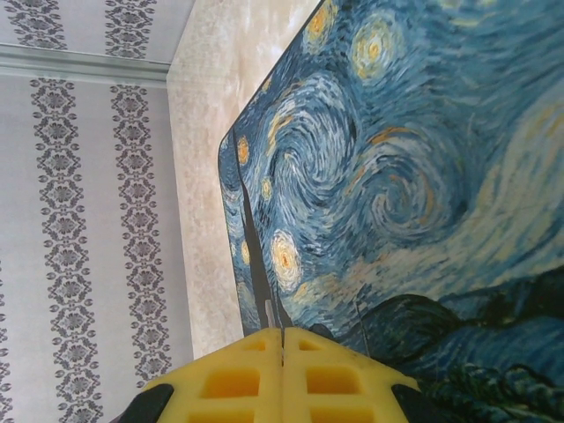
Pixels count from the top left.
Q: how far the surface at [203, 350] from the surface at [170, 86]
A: 49 cm
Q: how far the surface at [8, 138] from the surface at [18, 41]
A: 17 cm
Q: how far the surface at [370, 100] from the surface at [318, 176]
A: 3 cm
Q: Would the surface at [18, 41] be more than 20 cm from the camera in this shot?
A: yes
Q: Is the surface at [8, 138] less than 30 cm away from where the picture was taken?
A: no
